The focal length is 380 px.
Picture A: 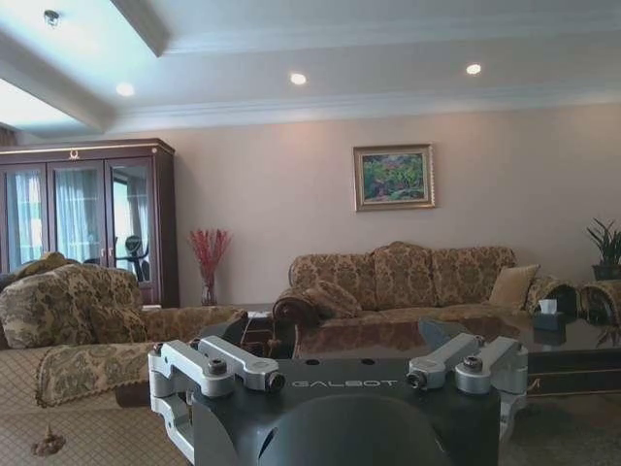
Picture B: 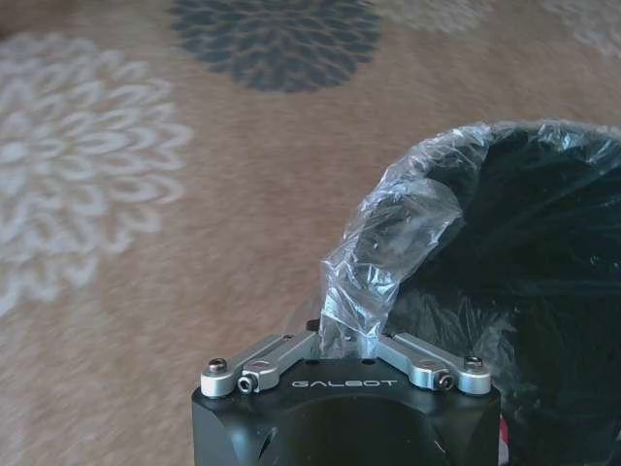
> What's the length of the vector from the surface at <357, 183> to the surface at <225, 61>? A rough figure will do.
Roughly 1 ft
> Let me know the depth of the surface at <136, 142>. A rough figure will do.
Roughly 2 ft
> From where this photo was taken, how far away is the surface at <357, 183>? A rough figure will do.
Roughly 2 ft
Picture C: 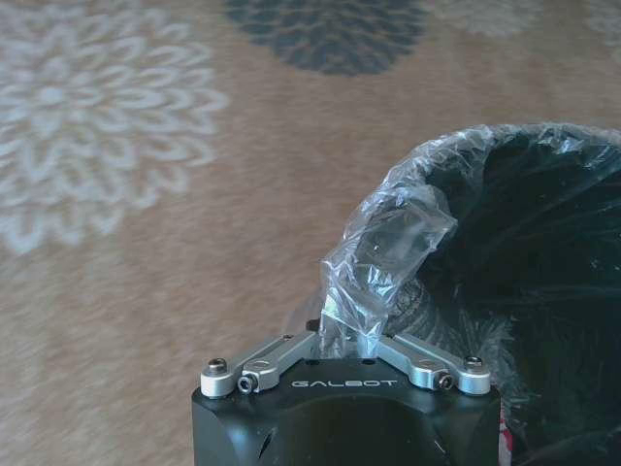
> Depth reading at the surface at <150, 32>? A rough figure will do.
Roughly 2 ft
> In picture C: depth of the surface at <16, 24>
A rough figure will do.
Roughly 2 ft
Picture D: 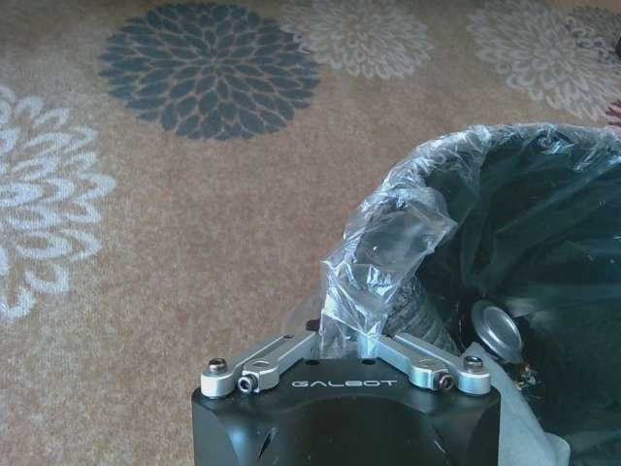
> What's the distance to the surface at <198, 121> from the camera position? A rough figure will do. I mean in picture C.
Roughly 2 ft
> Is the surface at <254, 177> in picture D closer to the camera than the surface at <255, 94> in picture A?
Yes
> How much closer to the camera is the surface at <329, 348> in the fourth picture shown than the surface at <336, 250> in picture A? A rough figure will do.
12 ft
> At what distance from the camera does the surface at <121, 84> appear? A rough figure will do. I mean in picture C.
Roughly 2 ft
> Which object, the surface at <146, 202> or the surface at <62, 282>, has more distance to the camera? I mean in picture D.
The surface at <146, 202>
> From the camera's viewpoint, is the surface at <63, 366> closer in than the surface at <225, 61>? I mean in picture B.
Yes
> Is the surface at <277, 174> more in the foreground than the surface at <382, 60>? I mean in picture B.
Yes
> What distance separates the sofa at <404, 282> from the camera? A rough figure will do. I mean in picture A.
Roughly 11 ft
